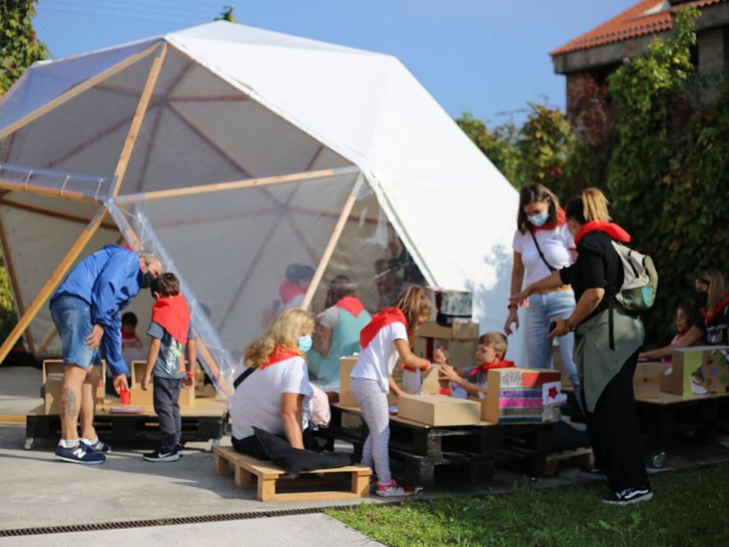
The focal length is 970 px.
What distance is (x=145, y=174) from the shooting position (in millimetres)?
8982

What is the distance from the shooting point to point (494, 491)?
6191mm

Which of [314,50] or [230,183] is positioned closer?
[230,183]

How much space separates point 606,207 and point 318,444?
8.03 feet

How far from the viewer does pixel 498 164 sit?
813 inches

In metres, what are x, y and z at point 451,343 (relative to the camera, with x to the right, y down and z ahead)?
(0.69, 0.56, 7.71)

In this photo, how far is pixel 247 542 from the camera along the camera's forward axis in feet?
15.6

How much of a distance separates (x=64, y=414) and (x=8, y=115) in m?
4.04

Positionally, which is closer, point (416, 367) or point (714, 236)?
point (416, 367)

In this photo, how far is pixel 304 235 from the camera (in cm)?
907

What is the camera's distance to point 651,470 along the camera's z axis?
270 inches

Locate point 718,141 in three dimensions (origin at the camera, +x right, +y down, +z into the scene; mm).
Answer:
(4044, -1507, 11134)

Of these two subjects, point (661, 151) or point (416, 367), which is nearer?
point (416, 367)

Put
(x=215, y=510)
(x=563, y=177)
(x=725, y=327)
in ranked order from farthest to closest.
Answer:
(x=563, y=177) > (x=725, y=327) > (x=215, y=510)

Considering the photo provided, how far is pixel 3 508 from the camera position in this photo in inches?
209

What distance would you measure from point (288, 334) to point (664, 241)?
7059 mm

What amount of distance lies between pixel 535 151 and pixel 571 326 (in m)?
10.3

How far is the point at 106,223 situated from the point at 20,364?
2.22 m

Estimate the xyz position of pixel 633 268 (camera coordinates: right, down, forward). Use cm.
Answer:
(166, -3, 600)

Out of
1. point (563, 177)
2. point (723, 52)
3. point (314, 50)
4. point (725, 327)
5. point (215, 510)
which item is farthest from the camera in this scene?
point (723, 52)

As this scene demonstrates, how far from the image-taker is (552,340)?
720 centimetres

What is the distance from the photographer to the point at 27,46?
14.3m

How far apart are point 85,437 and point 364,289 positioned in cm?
308
